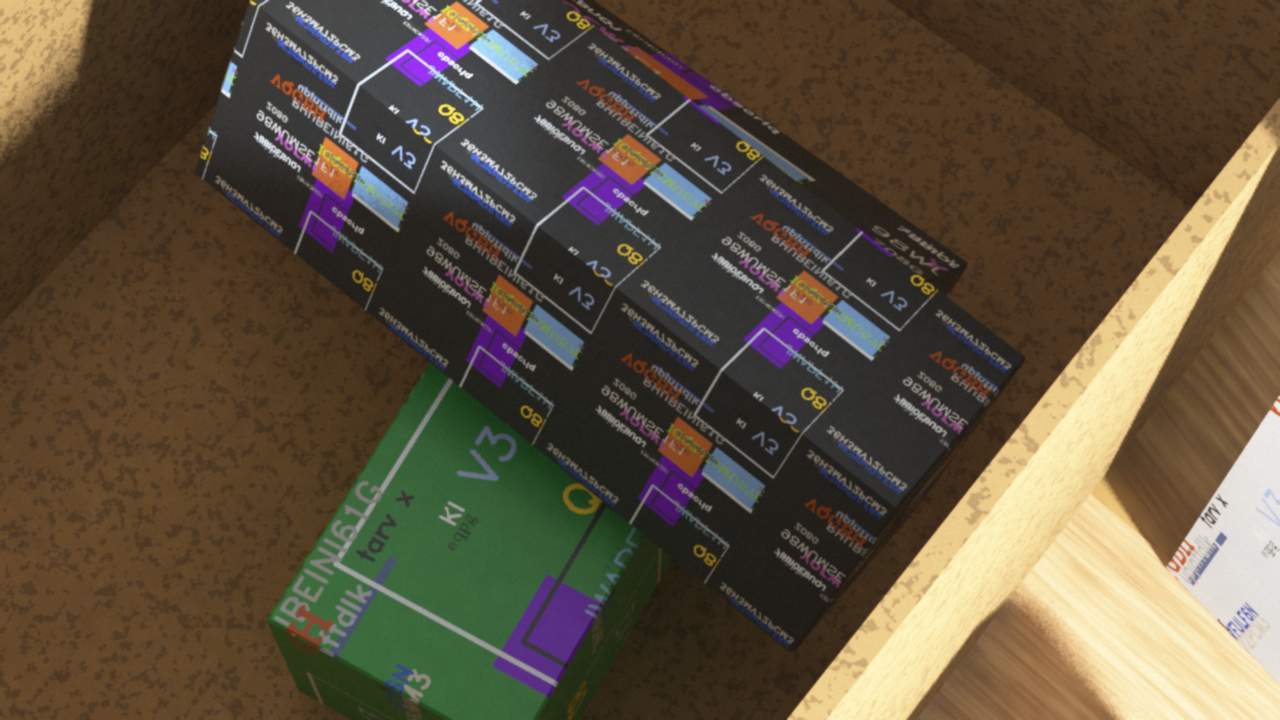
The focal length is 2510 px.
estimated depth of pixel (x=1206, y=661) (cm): 73.8
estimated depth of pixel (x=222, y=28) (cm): 77.5
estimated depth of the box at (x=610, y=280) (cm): 61.3
